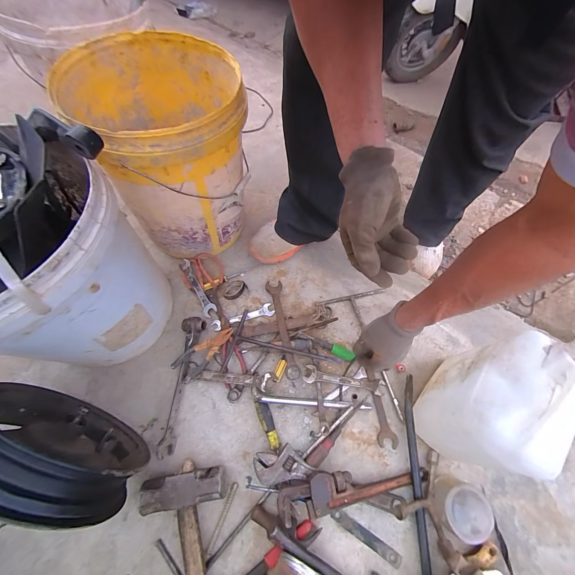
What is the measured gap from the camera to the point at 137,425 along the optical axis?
56.6cm

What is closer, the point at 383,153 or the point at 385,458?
the point at 383,153

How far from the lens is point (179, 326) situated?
661 millimetres

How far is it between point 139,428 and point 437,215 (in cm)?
94.5

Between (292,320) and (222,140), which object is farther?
(292,320)

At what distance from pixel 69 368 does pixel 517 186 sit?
5.406 feet

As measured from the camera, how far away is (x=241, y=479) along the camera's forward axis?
53.0cm

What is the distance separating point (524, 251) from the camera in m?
0.29

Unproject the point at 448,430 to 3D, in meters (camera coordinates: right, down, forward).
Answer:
(0.261, 0.231, 0.450)

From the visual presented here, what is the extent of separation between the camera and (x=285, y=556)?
451 mm

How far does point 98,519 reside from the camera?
37.8 centimetres

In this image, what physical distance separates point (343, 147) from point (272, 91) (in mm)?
1067

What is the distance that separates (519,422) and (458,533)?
254 millimetres

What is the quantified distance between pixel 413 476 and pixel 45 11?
130.5 centimetres

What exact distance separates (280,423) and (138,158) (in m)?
0.55

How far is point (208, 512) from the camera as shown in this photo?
0.51 m

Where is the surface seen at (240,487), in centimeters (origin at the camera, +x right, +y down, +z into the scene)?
(-8.9, 37.5, 52.5)

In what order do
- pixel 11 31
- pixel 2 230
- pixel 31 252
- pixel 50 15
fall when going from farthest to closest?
pixel 50 15, pixel 11 31, pixel 31 252, pixel 2 230

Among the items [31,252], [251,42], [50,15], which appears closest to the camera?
[31,252]

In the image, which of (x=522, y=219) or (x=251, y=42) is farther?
(x=251, y=42)

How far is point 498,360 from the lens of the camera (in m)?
0.43

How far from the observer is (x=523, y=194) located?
112.8 centimetres

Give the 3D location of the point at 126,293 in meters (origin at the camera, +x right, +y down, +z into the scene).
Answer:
(-0.272, 0.010, 0.464)
